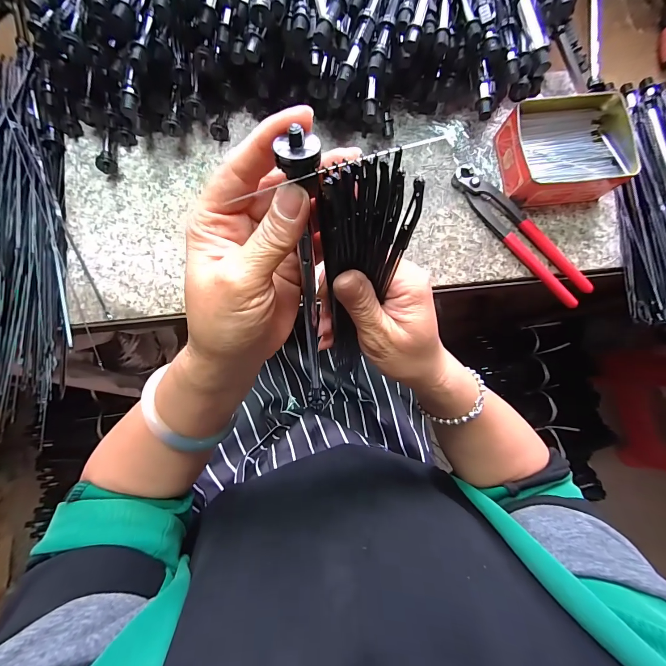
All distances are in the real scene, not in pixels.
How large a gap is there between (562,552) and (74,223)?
543 millimetres

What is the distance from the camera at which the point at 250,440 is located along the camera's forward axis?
45.3 cm

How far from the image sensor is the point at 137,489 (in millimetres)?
246

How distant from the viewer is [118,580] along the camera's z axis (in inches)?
8.59

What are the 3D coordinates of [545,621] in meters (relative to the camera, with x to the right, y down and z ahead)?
(0.124, 0.168, 0.189)

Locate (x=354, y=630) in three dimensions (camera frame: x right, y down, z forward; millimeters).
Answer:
(12, 167, 182)

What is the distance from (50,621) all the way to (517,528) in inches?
11.69

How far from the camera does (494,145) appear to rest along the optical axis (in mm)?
383

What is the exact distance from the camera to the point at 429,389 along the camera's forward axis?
23.1cm

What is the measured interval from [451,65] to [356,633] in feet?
1.61

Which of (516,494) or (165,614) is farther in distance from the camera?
(516,494)

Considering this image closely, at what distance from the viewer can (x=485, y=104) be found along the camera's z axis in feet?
1.03

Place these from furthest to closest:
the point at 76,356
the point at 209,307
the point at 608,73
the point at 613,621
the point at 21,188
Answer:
the point at 76,356 → the point at 608,73 → the point at 21,188 → the point at 613,621 → the point at 209,307

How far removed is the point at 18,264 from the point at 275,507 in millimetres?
369

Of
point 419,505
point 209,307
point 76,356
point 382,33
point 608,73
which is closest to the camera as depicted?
point 209,307

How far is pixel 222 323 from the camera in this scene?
0.16 meters

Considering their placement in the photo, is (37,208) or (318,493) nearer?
(318,493)

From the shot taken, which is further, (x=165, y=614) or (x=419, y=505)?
(x=419, y=505)

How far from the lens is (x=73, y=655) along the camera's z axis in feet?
0.51

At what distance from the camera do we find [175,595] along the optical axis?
193 mm

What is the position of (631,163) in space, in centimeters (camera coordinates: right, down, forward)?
(31.4, -17.9, 34.1)

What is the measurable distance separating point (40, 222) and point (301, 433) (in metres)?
0.39

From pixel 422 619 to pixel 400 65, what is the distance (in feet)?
1.47
